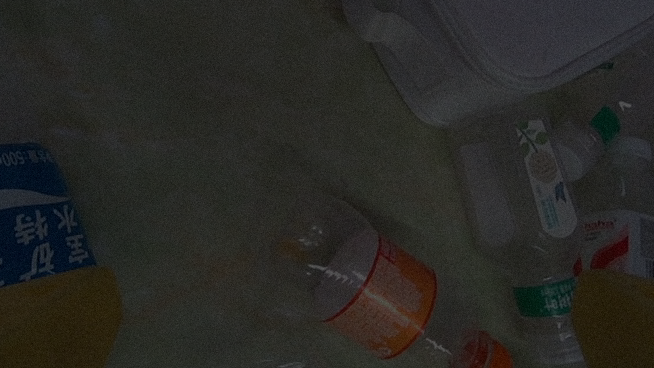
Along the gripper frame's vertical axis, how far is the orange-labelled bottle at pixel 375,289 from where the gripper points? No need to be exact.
112 mm down.
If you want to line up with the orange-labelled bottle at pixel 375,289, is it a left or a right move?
Right.
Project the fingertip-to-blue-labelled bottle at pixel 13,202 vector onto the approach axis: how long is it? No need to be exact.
71 mm.
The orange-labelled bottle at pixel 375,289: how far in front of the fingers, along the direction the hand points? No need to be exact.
89 mm.
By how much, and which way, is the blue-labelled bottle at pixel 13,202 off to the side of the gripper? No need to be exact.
133 mm left.
